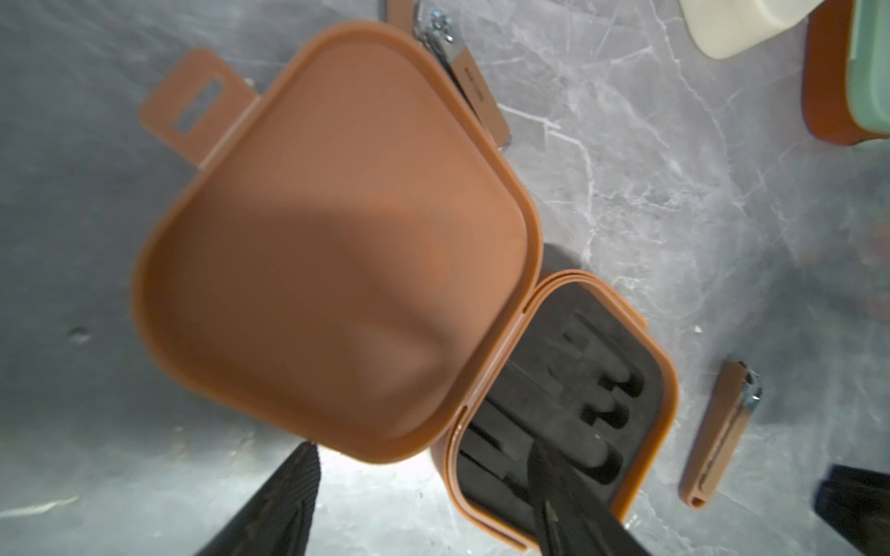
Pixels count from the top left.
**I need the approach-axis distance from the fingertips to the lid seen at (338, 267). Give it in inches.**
1.6in

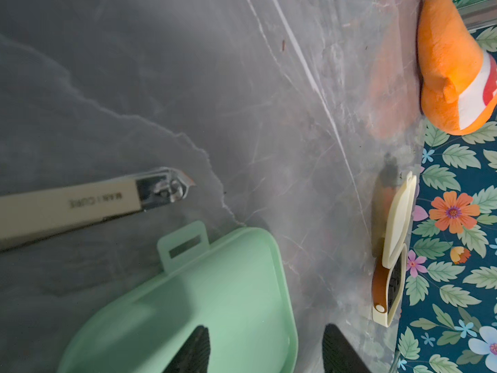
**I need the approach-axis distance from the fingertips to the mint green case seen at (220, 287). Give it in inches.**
1.1in

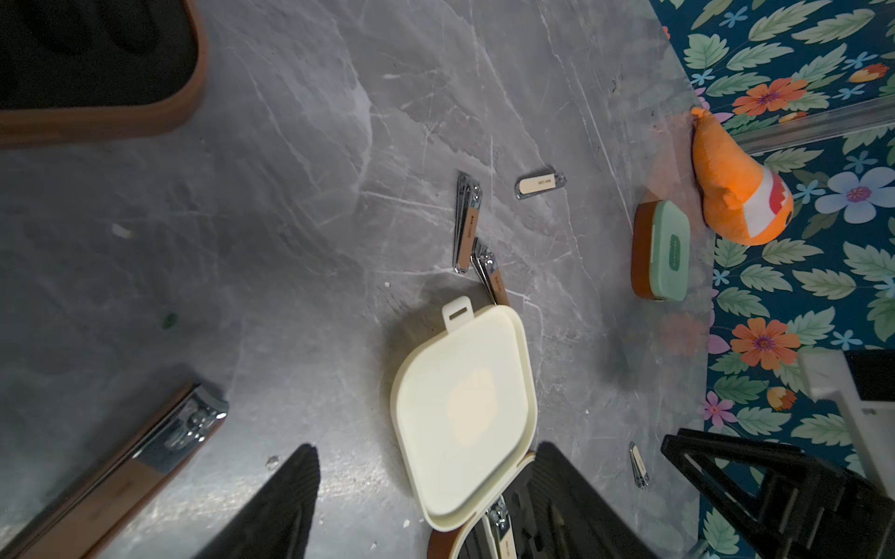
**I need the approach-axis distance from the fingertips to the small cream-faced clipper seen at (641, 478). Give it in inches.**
6.9in

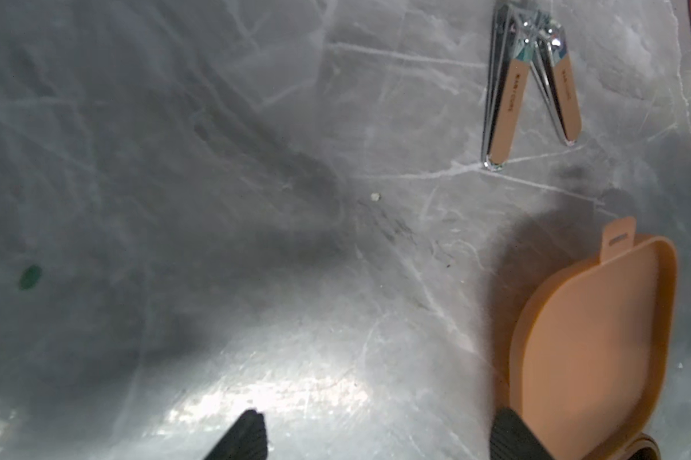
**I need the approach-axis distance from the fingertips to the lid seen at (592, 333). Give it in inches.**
3.1in

